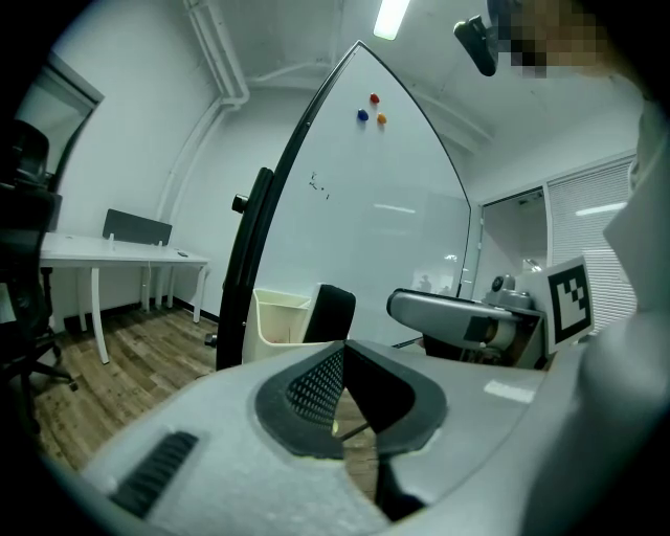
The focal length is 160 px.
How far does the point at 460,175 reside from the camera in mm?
1882

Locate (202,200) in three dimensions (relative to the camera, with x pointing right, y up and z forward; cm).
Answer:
(-163.7, 77.0, 146.1)

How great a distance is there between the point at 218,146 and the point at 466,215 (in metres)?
2.775

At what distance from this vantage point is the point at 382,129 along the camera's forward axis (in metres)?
0.314

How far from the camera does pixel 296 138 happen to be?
0.209 m

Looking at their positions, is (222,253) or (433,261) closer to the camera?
(433,261)

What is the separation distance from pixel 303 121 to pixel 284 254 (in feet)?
0.745

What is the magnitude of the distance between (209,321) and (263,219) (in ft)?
6.557

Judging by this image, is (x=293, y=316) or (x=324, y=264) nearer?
(x=293, y=316)

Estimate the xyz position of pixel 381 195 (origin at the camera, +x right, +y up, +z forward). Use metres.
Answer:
(0.096, 0.159, 0.338)

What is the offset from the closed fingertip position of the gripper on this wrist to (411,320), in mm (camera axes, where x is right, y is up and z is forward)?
(48, 10, 3)

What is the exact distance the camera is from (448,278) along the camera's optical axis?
0.739 metres

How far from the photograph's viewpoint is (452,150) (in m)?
1.872

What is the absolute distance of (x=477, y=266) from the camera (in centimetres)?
170.4

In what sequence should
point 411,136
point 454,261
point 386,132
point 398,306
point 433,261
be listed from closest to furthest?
1. point 398,306
2. point 386,132
3. point 411,136
4. point 433,261
5. point 454,261

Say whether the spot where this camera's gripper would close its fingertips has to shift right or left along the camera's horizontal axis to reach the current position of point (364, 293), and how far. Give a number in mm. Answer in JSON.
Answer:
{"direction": "right", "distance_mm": 49}

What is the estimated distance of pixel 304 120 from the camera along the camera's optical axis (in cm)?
20.8

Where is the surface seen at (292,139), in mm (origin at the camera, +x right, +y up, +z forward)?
(-74, 198, 206)

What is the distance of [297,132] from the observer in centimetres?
20.7

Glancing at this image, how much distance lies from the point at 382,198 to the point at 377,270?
0.169 metres

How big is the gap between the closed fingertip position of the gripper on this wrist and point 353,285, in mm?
216

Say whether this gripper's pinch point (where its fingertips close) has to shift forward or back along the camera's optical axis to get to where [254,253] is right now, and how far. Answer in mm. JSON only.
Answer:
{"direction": "forward", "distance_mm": 94}

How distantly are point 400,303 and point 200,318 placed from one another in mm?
2191

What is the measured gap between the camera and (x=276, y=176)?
0.667 feet

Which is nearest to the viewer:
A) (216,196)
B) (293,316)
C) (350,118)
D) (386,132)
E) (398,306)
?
(398,306)

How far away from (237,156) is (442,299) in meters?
2.368

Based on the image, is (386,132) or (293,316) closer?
(293,316)
